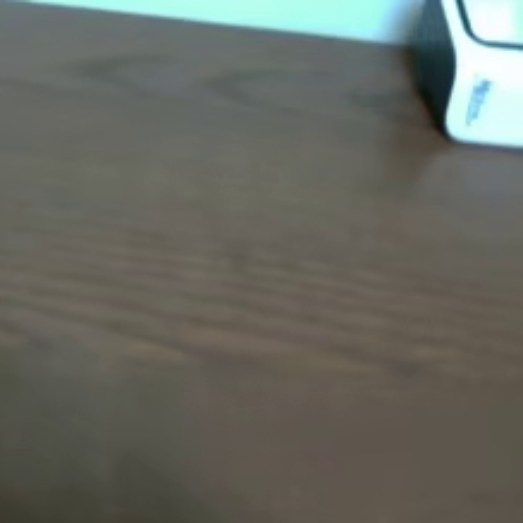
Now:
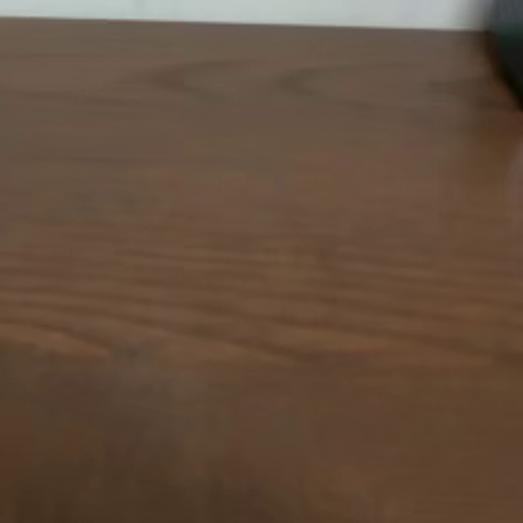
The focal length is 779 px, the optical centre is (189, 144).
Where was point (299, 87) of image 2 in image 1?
[228, 88]
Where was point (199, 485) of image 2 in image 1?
[107, 477]
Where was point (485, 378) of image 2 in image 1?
[377, 385]
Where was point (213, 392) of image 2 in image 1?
[126, 388]
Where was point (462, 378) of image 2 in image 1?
[356, 384]
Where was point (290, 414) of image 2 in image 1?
[196, 412]
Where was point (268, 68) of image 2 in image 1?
[200, 66]
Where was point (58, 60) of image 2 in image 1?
out of view
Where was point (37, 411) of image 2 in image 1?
out of view
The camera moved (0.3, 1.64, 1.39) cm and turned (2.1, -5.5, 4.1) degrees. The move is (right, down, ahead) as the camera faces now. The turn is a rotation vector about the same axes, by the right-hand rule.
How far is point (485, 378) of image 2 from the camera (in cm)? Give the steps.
Match in image 1: (377, 385)
Lens distortion: small
With the camera's turn undone = (377, 385) rotated by (-2.1, 5.5, -4.1) degrees = (480, 407)
Shift in y = 407 - 378 = 29 px
Pixels from centre = 407 - 144 = 263 px
Depth = (focal length · move down - pixels from centre · move ahead) / shift = (779 · 1.64 - 263 · 1.39) / 29 = (1277.56 - 365.57) / 29 = 911.99 / 29 = 31.4 cm
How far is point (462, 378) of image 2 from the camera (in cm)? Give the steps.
Match in image 1: (356, 384)
Lens distortion: small
With the camera's turn undone = (356, 384) rotated by (-2.1, 5.5, -4.1) degrees = (457, 407)
Shift in y = 407 - 378 = 29 px
Pixels from centre = 407 - 144 = 263 px
Depth = (focal length · move down - pixels from centre · move ahead) / shift = (779 · 1.64 - 263 · 1.39) / 29 = (1277.56 - 365.57) / 29 = 911.99 / 29 = 31.4 cm
